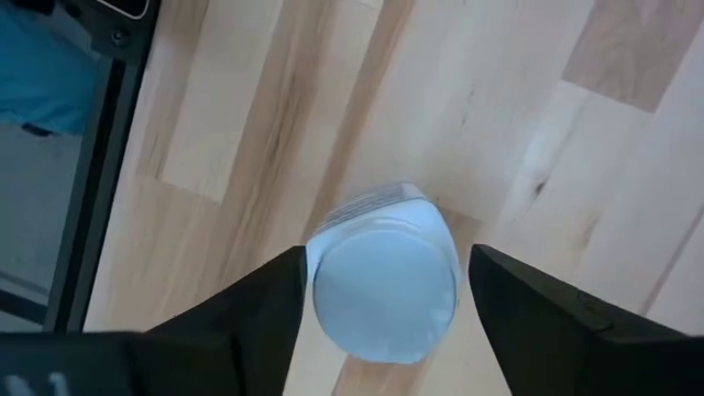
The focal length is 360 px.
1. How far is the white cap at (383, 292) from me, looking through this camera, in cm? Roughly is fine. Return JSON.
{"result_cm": 9}
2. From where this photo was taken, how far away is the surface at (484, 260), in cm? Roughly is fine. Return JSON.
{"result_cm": 10}
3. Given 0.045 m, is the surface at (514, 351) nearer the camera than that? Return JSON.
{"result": false}
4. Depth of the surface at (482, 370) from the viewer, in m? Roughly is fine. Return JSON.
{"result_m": 0.19}
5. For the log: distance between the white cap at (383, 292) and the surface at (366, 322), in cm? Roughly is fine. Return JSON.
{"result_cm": 1}
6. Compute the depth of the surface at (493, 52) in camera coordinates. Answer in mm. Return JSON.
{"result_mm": 159}
